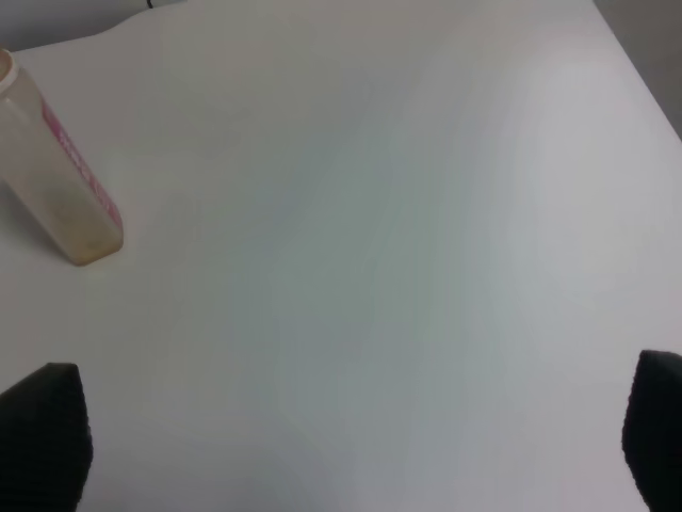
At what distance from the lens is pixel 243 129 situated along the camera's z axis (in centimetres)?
50.4

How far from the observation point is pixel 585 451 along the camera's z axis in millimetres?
327

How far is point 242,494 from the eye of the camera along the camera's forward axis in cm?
33.0

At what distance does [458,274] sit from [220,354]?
0.152 meters

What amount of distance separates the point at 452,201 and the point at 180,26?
326 millimetres

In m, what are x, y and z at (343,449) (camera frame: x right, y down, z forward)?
(0.000, 0.100, 0.339)

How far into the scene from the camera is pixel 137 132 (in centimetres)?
51.4

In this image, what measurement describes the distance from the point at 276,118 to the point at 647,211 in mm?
274

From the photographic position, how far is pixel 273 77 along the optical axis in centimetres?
54.1

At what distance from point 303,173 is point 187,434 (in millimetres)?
202

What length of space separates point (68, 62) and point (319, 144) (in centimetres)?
26.0

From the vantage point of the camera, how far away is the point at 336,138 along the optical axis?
488 millimetres

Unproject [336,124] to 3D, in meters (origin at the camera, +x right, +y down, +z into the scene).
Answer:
(-0.006, -0.102, 0.498)

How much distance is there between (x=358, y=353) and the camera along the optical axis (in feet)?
1.226

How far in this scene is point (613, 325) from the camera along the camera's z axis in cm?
36.9

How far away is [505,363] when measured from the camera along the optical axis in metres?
0.361

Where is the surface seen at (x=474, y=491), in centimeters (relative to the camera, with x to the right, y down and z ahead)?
(6.4, 11.5, 32.0)

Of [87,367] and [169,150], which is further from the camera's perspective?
[169,150]

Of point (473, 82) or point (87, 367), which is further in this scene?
point (473, 82)

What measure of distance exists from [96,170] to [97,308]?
12.9cm

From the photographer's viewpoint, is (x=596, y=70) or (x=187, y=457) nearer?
(x=187, y=457)
